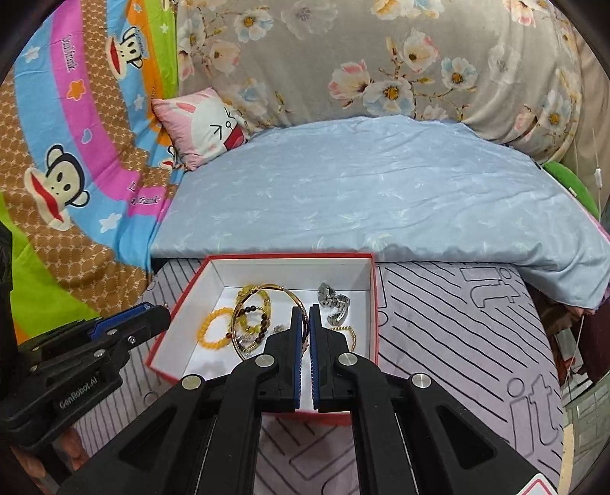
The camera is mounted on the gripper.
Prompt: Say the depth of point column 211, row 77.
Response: 31.2 in

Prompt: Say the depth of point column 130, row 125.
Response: 20.2 in

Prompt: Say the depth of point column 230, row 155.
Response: 32.4 in

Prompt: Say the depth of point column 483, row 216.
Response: 13.4 in

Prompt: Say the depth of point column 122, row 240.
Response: 16.7 in

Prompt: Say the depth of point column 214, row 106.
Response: 31.5 in

